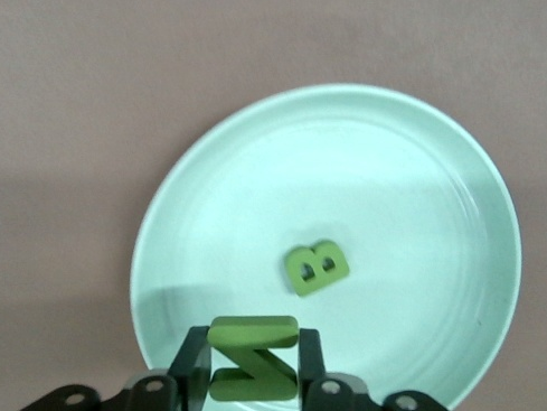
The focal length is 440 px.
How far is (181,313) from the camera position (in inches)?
8.54

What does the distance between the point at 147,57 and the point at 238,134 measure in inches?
2.24

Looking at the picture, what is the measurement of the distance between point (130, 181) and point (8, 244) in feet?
0.216

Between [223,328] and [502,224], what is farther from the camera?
[502,224]

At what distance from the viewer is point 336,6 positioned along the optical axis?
0.209 m

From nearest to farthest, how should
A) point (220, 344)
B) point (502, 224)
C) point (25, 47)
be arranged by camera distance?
point (220, 344), point (25, 47), point (502, 224)

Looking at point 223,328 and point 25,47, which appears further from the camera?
point 25,47

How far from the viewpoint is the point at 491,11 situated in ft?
0.716

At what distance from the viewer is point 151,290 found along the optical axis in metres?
0.204

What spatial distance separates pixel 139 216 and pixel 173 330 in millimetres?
59

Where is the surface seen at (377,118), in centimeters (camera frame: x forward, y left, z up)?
(20.5, -5.0, 4.2)

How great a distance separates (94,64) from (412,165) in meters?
0.160

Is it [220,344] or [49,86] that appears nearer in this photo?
[220,344]

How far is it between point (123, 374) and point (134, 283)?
0.067 metres

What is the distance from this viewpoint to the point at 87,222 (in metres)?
0.213

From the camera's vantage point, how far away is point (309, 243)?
22.2 cm

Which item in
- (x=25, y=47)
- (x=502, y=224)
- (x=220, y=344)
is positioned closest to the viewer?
(x=220, y=344)

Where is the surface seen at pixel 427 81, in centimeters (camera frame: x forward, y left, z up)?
(22.1, -8.0, 6.4)

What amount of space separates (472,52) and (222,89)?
0.131 meters

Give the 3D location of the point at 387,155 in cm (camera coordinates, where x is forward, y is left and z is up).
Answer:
(21.5, -5.7, 2.5)

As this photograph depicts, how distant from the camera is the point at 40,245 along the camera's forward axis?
21.2 centimetres

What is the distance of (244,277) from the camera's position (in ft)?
0.724

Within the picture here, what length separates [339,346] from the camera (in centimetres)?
23.5
